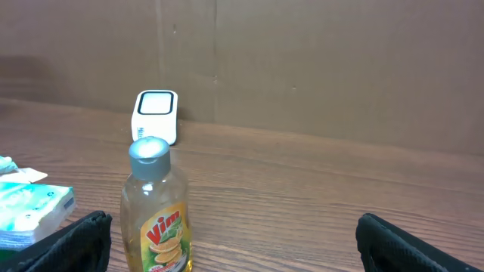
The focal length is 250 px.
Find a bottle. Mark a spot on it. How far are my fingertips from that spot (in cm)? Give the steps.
Where the fingertips would meet: at (239, 225), depth ≈ 9.5 cm
Bottle: at (155, 223), depth ≈ 20.5 cm
Forward = object depth − fingertip depth = 20.5 − 9.5 = 11.0 cm
Right of the fingertips ≈ -7.1 cm
Down from the fingertips ≈ 3.9 cm
Distance = √(forward² + right² + down²) = √(11.0² + (-7.1)² + 3.9²) = 13.7 cm
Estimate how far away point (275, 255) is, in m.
0.297
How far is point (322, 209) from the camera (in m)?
0.376
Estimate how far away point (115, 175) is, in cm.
42.2
